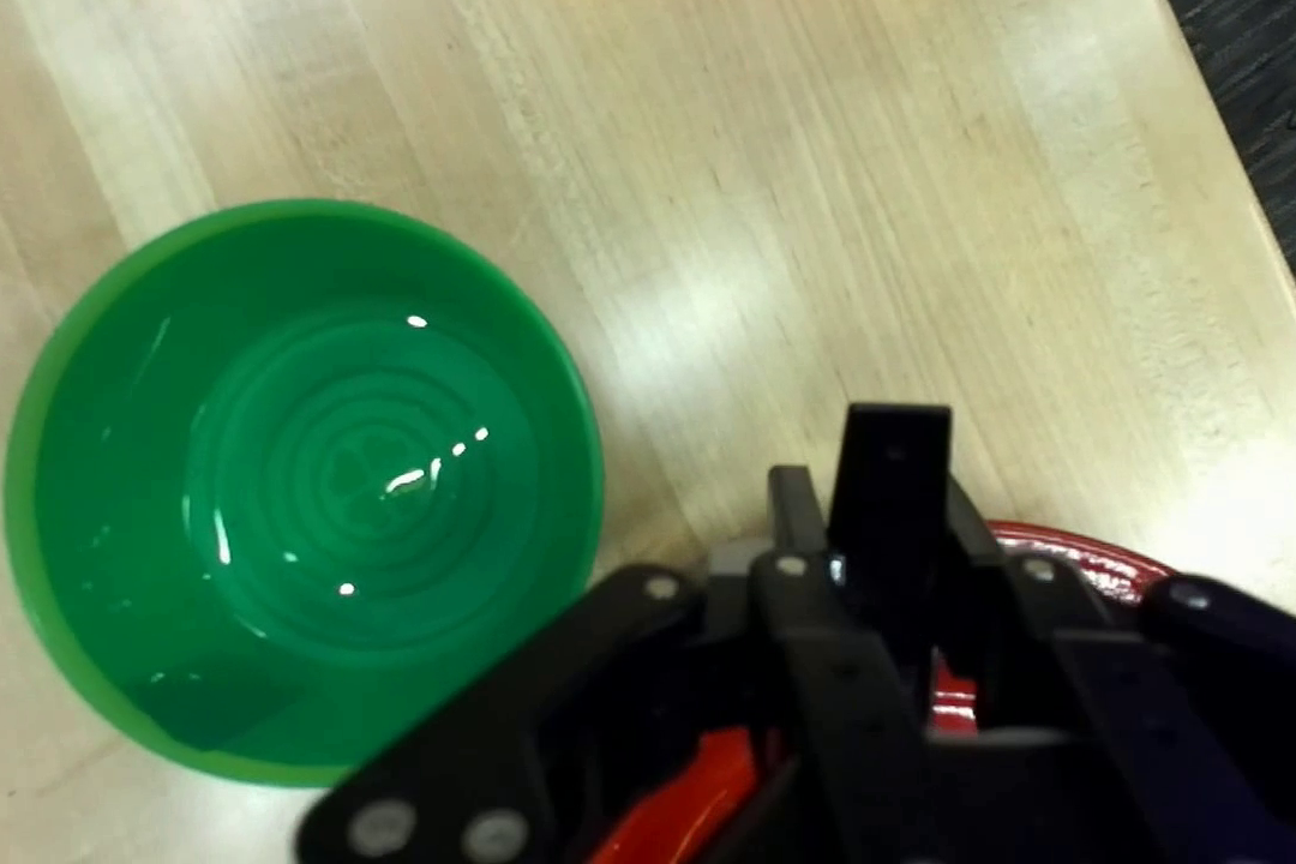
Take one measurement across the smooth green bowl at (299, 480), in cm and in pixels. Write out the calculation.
Physical span ≈ 12.4 cm
Edge pixels: (51, 657), (523, 296)
Apparent span = sqrt((523 - 51)^2 + (657 - 296)^2) = 594 px
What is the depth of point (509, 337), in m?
0.204
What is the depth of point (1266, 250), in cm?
24.9
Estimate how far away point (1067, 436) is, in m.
0.246
